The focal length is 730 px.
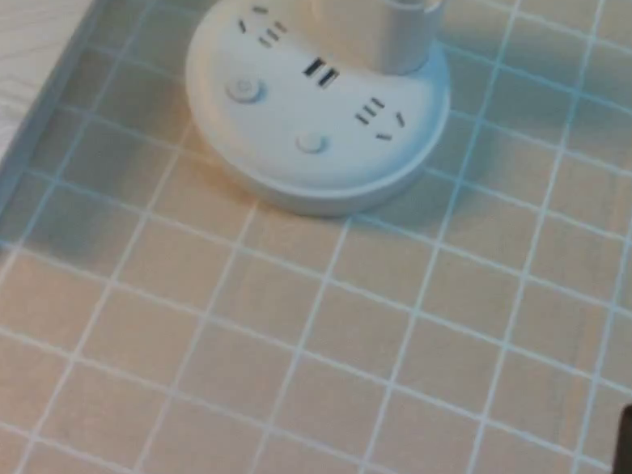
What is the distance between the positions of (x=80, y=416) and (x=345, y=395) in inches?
4.76

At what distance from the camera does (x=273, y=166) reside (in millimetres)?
357

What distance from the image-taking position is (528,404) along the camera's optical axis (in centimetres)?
35.1

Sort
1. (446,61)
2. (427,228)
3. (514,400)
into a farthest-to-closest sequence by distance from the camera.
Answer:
(446,61) > (427,228) > (514,400)

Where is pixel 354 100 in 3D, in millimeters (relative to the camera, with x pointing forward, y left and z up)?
(370, -19, 68)

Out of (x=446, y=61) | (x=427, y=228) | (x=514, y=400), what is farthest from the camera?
(x=446, y=61)

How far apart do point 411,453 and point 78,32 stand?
0.258 m

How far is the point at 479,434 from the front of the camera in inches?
13.61

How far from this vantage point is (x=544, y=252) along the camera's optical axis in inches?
14.88

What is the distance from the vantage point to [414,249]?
37.6 centimetres

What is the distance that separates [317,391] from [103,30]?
0.742 ft

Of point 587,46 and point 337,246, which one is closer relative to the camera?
point 337,246

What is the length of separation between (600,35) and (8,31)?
0.320 meters

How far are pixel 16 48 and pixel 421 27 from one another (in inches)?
7.47

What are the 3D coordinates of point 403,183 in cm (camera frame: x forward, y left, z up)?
(37.2, -4.5, 2.8)

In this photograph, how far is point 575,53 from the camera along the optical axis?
0.423 metres

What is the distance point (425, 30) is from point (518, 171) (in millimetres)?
99

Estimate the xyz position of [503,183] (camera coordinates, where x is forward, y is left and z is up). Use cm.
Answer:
(39.1, -10.2, 2.9)

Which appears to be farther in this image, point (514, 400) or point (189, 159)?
point (189, 159)

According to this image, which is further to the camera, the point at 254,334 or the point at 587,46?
the point at 587,46

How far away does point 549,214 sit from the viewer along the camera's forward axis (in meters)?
0.386

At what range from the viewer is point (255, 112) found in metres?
0.365

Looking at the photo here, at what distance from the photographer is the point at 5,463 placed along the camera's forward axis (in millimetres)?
335
